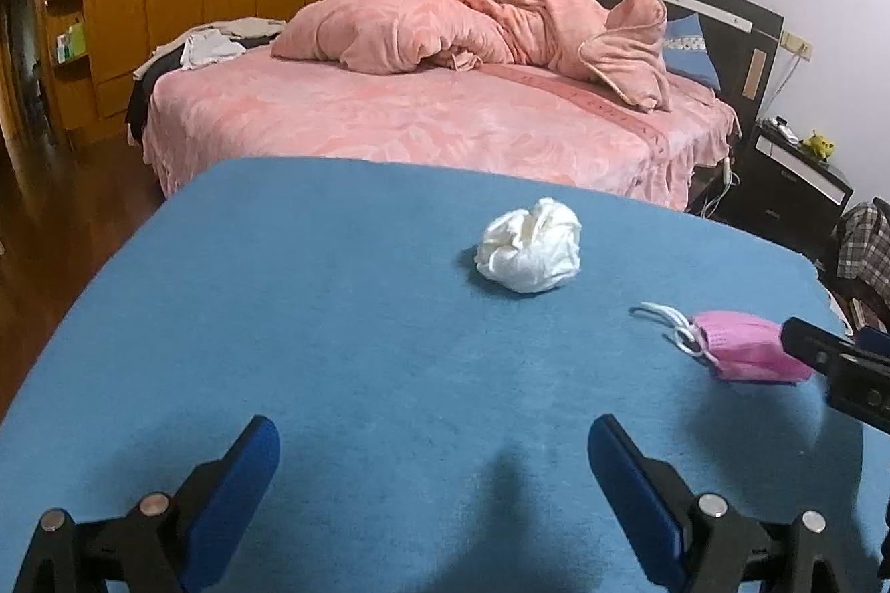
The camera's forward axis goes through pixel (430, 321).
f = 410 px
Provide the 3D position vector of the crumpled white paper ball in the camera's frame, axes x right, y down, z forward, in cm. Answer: (4.4, -2.9, 18.5)
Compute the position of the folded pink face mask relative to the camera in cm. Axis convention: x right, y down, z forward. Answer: (16.8, 1.7, 17.4)
